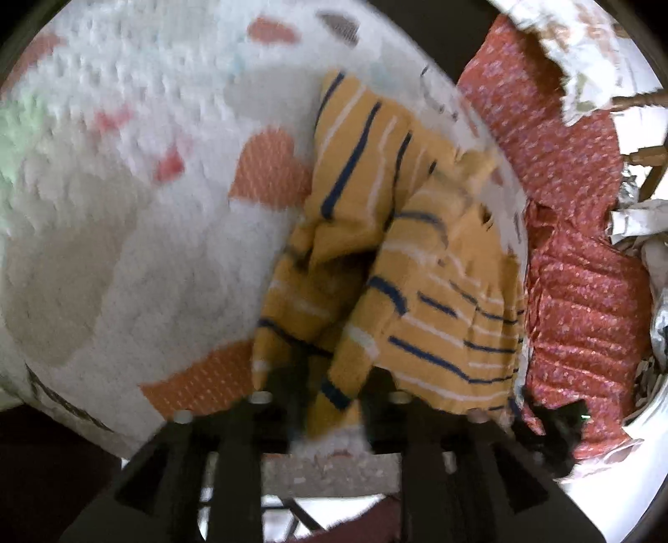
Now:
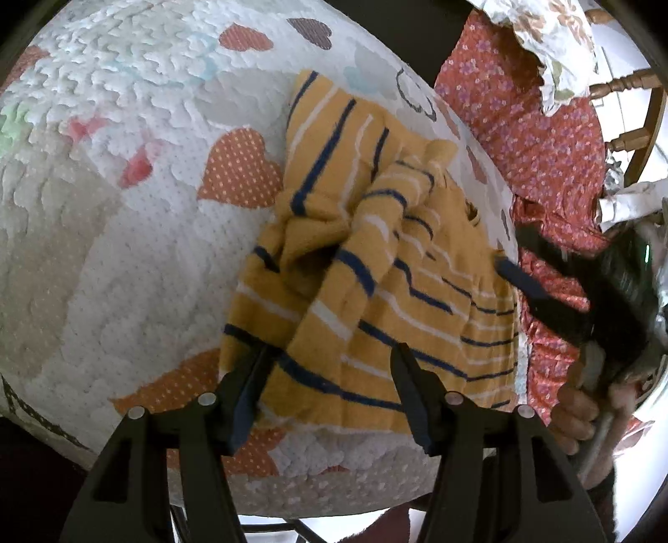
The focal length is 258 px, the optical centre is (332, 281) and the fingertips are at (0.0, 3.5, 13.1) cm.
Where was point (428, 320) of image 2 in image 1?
[435, 323]
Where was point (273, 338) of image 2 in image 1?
[304, 335]
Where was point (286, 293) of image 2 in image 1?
[314, 292]
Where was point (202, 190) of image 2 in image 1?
[233, 188]
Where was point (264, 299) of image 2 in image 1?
[294, 297]
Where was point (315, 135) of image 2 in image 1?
[344, 139]
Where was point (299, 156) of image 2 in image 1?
[329, 160]
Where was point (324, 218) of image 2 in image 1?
[351, 224]
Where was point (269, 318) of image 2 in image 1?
[300, 316]
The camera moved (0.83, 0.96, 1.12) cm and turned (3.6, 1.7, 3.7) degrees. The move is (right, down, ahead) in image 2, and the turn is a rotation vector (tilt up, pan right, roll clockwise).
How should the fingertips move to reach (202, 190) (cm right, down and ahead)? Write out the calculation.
In image 1: (233, 188)
Lens distortion: too large to triangulate
Depth: about 12.2 cm
Right of the camera: about -7.1 cm
Down from the camera: about -5.0 cm
From the fingertips = (right, down, depth) - fingertips = (-7.1, -5.0, 12.2) - (0.0, 3.5, 13.1) = (-7.1, -8.5, -0.9) cm
Would the fingertips close on that exact spot? no
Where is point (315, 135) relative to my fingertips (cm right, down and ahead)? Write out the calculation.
In image 1: (344, 139)
Lens distortion: large, but it has little effect on this depth
With the camera's turn undone = (344, 139) rotated by (-3.6, -1.7, -3.7) degrees = (328, 159)
Disparity in y = 159 - 135 = 24 px
Pixels from centre = 159 - 281 = -122 px
Depth = (focal length * move down - pixels from centre * move ahead) / disparity = (258 * 0.96 - (-122) * 1.12) / 24 = (247.68 - (-136.64)) / 24 = 384.32 / 24 = 16.0 cm
Right of the camera: about -1.2 cm
Down from the camera: about -10.2 cm
From the fingertips = (right, down, depth) - fingertips = (-1.2, -10.2, 16.0) - (0.0, 3.5, 13.1) = (-1.2, -13.7, 2.9) cm
Would the fingertips close on that exact spot? no
